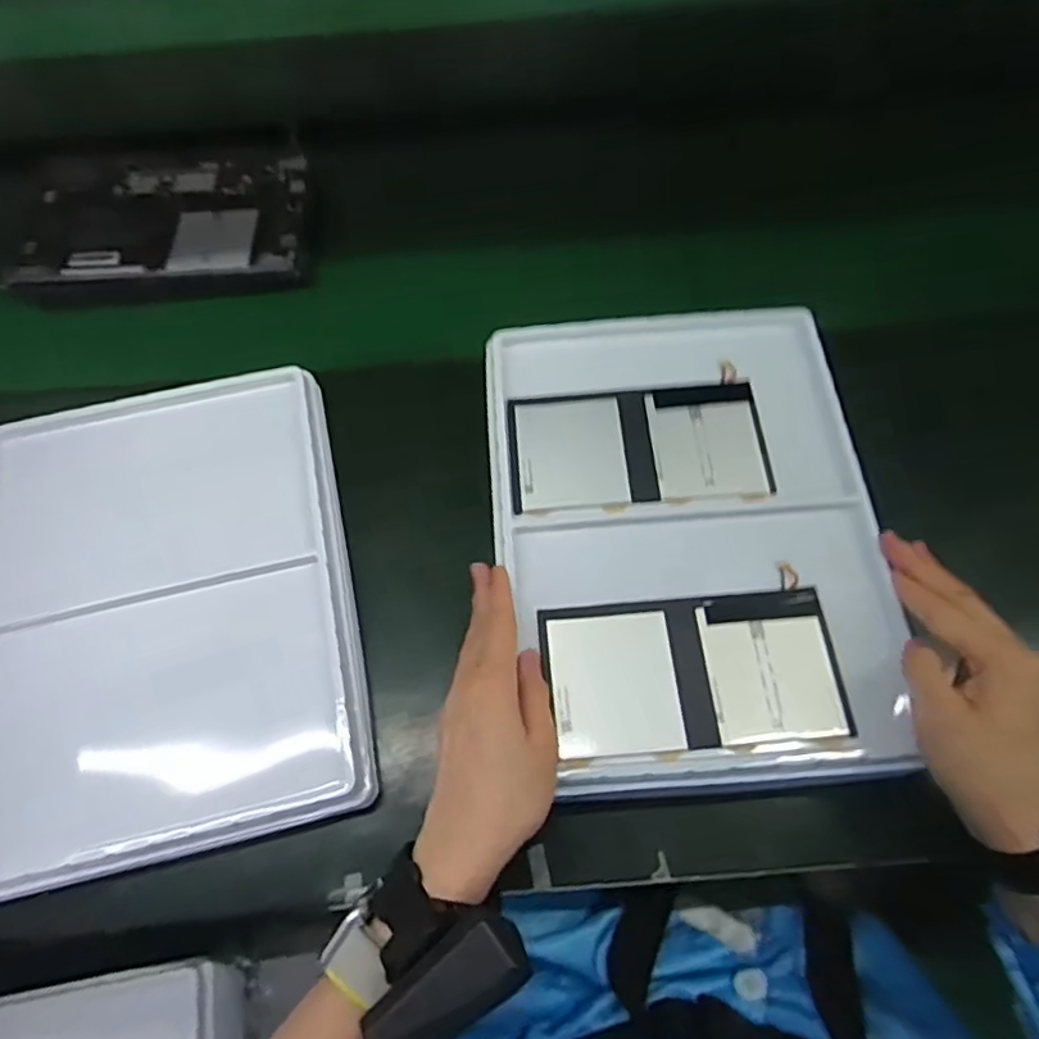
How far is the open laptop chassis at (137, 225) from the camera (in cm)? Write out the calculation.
Opposite edges: (0, 277), (310, 263)
True size ≈ 28.2 cm
Size in pixels = √((310 − 0)² + (277 − 263)²) = 310 px
Focal length ≈ 720 px
Depth = focal length × true size / size in pixels = 720 × 28.2 / 310 = 65.5 cm
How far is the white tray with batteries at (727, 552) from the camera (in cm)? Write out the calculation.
Opposite edges: (708, 312), (708, 790)
True size ≈ 31.1 cm
Size in pixels = 790 − 312 = 478 px
Depth = focal length × true size / size in pixels = 720 × 31.1 / 478 = 46.8 cm
